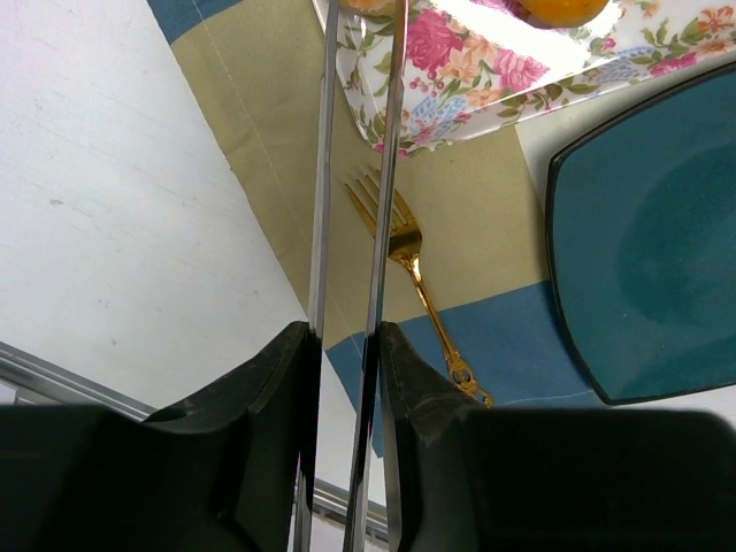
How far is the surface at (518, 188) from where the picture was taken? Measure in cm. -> The camera is 24.7 centimeters from the surface at (518, 188).
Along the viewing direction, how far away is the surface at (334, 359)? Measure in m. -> Approximately 0.311 meters.
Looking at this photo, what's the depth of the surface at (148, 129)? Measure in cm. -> Roughly 25.3 centimeters.
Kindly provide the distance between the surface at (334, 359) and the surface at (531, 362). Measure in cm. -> About 13.2 centimeters apart.
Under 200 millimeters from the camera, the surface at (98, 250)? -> no
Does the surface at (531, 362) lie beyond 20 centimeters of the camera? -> yes
